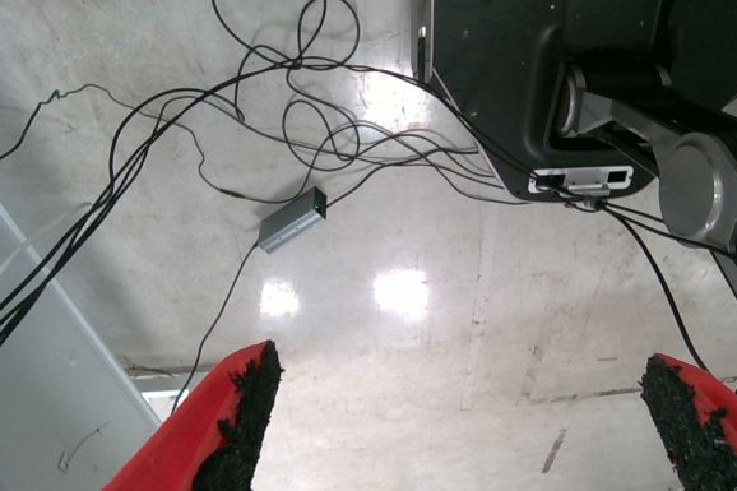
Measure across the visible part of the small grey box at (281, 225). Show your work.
Real size ≈ 22.1 cm
Opposite edges: (258, 240), (325, 199)
Size in pixels = √((325 − 258)² + (240 − 199)²) = 79 px
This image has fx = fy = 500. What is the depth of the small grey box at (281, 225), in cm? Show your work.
Depth = focal length × real size ÷ size in pixels = 500 × 22.1 ÷ 79 = 139.9 cm
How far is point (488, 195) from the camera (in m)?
1.454
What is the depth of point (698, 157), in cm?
49.9
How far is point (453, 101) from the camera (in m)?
0.884
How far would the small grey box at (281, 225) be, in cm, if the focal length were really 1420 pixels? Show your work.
Depth = focal length × real size ÷ size in pixels = 1420 × 22.1 ÷ 79 = 397.2 cm
